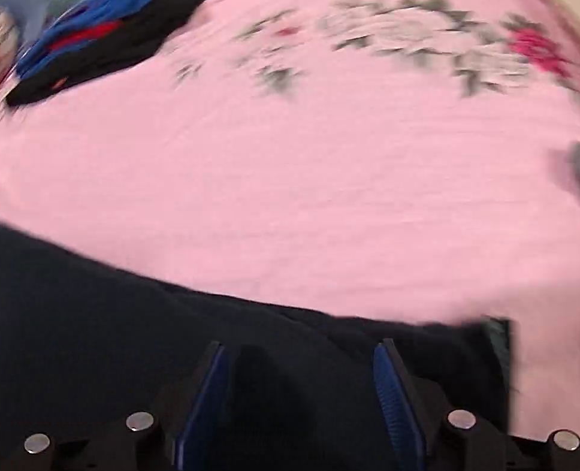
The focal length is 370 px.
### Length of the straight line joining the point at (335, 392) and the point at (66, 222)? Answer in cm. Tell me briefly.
The 3D distance between the point at (335, 392) and the point at (66, 222) comes to 22.5 cm.

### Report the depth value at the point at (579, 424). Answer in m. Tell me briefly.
The camera sees the point at (579, 424) at a depth of 0.103 m.

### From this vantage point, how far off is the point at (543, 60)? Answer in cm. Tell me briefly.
The point at (543, 60) lies at roughly 26.3 cm from the camera.

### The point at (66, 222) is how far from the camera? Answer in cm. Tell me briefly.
From the viewpoint of this photo, the point at (66, 222) is 24.1 cm away.

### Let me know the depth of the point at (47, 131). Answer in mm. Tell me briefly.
The distance from the camera to the point at (47, 131) is 352 mm.

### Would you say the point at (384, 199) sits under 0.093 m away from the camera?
nope

